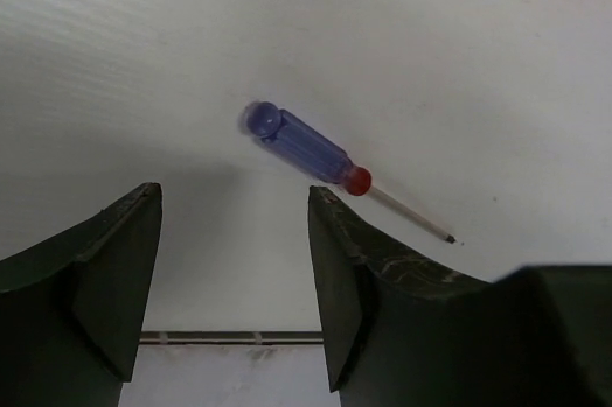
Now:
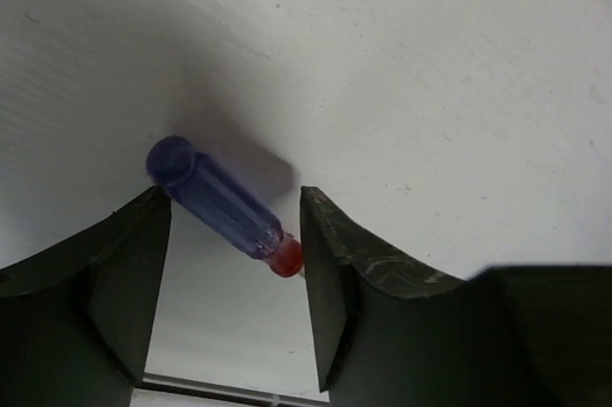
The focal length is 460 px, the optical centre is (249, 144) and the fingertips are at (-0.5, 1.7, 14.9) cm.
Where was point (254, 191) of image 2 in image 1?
[323, 133]
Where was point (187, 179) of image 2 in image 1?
[281, 124]
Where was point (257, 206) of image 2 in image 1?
[330, 143]
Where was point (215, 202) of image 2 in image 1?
[298, 141]
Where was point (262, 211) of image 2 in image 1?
[334, 146]
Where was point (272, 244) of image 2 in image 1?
[346, 170]
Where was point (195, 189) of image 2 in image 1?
[282, 134]
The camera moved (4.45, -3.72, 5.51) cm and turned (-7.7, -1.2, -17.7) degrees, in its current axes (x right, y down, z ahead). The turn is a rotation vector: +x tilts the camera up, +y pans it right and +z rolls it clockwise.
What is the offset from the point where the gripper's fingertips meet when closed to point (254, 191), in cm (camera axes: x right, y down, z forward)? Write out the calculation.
Match in image 1: (323, 133)
Lens distortion: small
Corrected for the turn = (323, 133) rotated by (7.7, 1.2, 17.7) degrees = (343, 96)
Disparity in y = 96 - 191 = -95 px
Pixels from centre = 96 - 144 = -48 px
Depth = (focal length × move down - pixels from centre × move ahead) / disparity = (460 × (-3.72) - (-48) × 5.51) / (-95) = (-1711.2 - (-264.48)) / (-95) = -1446.72 / (-95) = 15.2 cm
Right of the camera = (x - centre x) × depth / focal length = (254 - 249) × 15.2 / 460 = 0.2 cm
Down from the camera = (y - centre y) × depth / focal length = (191 - 144) × 15.2 / 460 = 1.6 cm
Offset = (right, down, depth) - fingertips = (0.2, 1.6, 15.2) - (-0.5, 1.7, 14.9) = (0.7, -0.1, 0.3) cm
Would closing now pinch that exact spot? yes
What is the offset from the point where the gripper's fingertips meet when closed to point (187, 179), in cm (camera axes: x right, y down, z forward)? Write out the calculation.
Match in image 1: (281, 124)
Lens distortion: small
Corrected for the turn = (281, 124) rotated by (7.7, 1.2, 17.7) degrees = (305, 75)
Disparity in x = 305 - 187 = 118 px
Pixels from centre = 305 - 249 = 56 px
Depth = (focal length × move right - pixels from centre × move ahead) / disparity = (460 × 4.45 - 56 × 5.51) / 118 = (2047 - 308.56) / 118 = 1738.44 / 118 = 14.7 cm
Right of the camera = (x - centre x) × depth / focal length = (187 - 249) × 14.7 / 460 = -2.0 cm
Down from the camera = (y - centre y) × depth / focal length = (179 - 144) × 14.7 / 460 = 1.1 cm
Offset = (right, down, depth) - fingertips = (-2.0, 1.1, 14.7) - (-0.5, 1.7, 14.9) = (-1.5, -0.6, -0.2) cm
Would closing now pinch that exact spot? yes
